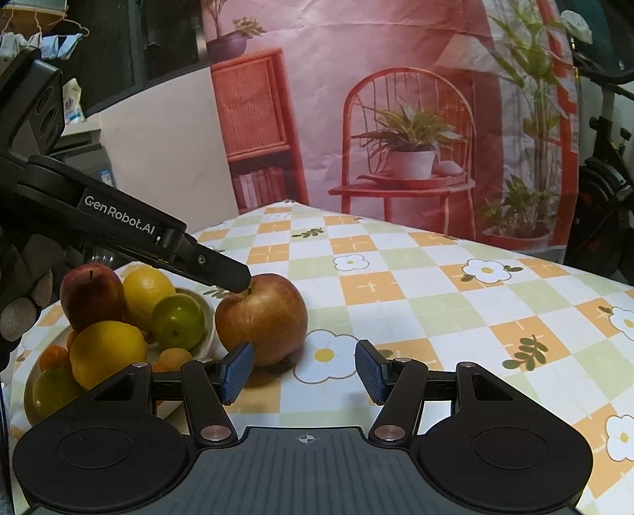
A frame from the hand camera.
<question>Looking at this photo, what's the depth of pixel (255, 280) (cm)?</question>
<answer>20.0 cm.</answer>
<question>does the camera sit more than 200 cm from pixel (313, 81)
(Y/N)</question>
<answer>N.</answer>
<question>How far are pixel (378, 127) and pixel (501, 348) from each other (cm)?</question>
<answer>71.9 cm.</answer>
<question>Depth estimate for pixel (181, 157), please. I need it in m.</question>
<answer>1.059 m.</answer>
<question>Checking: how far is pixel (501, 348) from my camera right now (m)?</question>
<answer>0.180 m.</answer>
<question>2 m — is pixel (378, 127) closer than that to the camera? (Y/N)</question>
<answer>Y.</answer>
